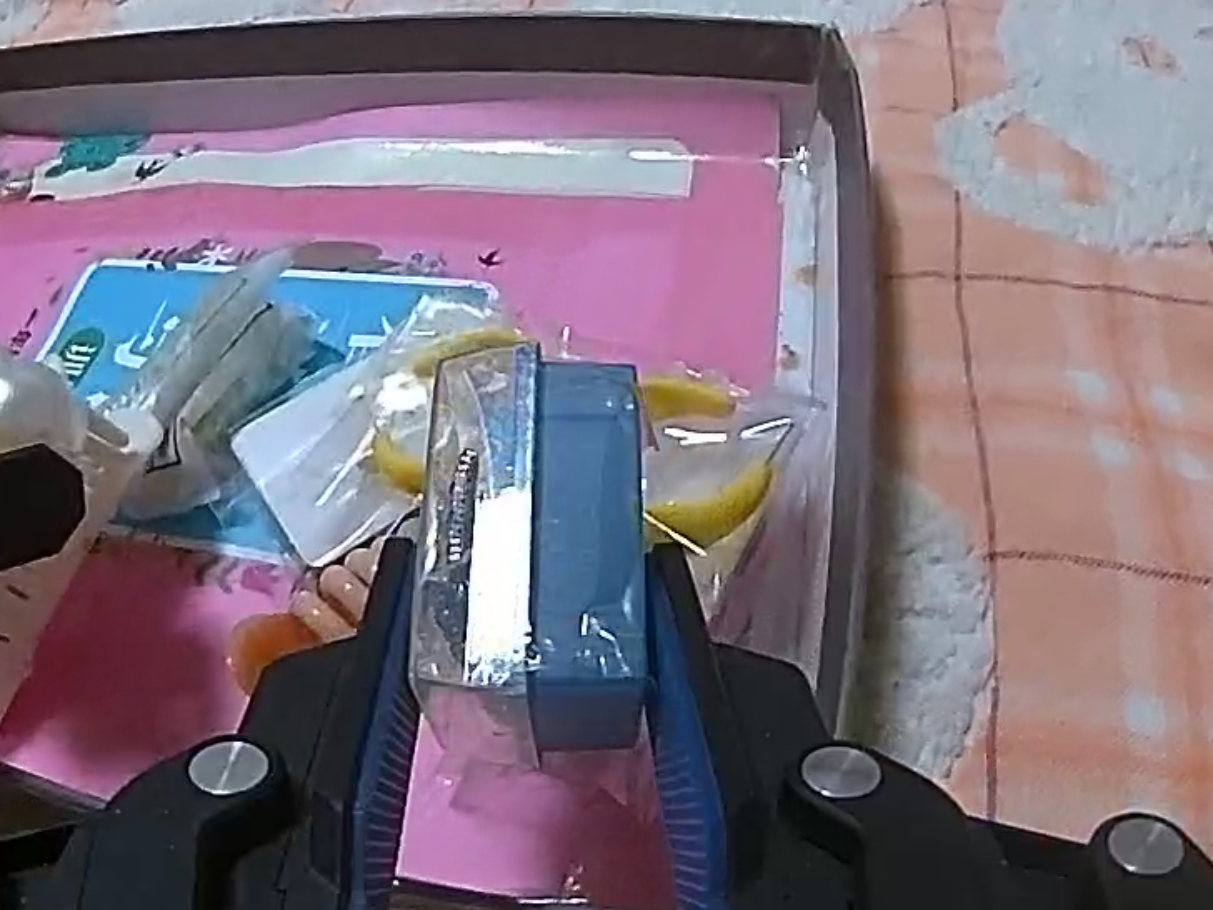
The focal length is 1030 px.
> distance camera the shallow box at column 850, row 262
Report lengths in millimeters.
207 mm.
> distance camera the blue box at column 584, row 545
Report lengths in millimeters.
108 mm.
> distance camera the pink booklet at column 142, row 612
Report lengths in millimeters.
192 mm.
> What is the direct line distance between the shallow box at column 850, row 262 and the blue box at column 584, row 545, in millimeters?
121 mm.
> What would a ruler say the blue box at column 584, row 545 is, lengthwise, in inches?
1.8 in.
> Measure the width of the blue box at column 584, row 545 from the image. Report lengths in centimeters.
1.2 cm.
